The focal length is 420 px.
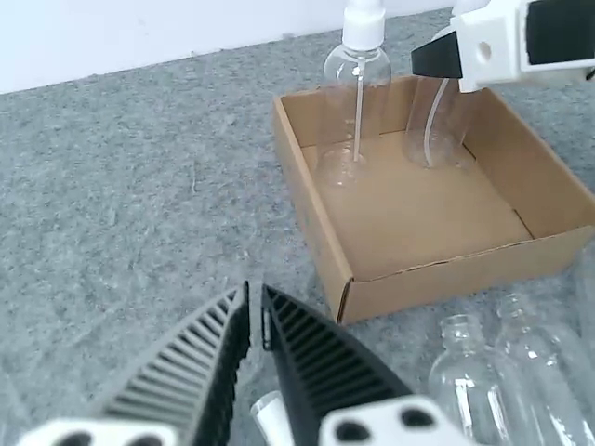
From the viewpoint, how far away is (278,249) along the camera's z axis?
11.20 inches

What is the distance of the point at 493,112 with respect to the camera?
30.7cm

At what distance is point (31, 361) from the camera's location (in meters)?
0.238

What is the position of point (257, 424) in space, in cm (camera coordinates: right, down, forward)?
(-1.9, 10.2, 21.5)

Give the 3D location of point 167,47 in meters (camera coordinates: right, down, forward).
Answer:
(-0.128, -0.177, 0.422)

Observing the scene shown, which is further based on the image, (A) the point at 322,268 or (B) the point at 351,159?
(B) the point at 351,159

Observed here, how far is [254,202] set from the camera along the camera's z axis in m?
0.311

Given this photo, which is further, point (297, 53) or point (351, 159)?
point (297, 53)

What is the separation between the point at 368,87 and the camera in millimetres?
258

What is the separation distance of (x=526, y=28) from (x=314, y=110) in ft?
0.549

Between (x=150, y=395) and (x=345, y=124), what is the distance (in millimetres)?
229

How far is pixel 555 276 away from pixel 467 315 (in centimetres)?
6.9

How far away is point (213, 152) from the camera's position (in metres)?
0.345

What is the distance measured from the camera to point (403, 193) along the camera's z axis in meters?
0.315

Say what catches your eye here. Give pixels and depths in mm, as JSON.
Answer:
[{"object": "box floor", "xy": [418, 199], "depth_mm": 311}]

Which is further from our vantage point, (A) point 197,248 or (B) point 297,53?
(B) point 297,53

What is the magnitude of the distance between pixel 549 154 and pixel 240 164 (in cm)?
21.6

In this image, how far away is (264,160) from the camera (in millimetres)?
339
